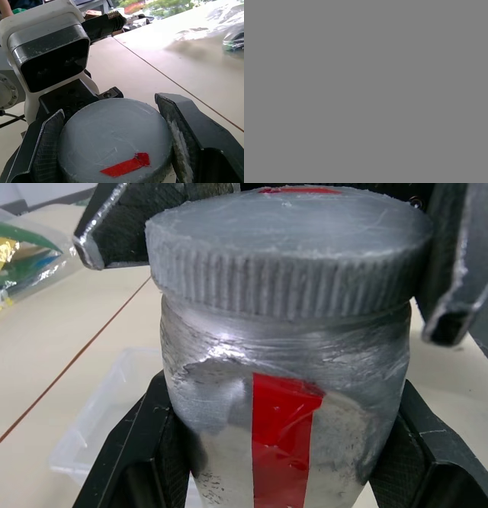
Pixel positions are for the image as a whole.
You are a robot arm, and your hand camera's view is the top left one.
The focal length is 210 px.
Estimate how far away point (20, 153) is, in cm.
6.9
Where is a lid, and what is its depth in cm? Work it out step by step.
Position in the image: (115, 148)
Endpoints: (59, 152), (172, 148)
Size in the image = sqrt((172 - 59)^2 + (152 - 148)^2) = 113 px
Real size ≈ 4.4 cm
Depth = focal length * real size / size in the image = 210 * 4.4 / 113 = 8.2 cm
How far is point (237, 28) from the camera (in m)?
0.468
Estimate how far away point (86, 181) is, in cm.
7.4
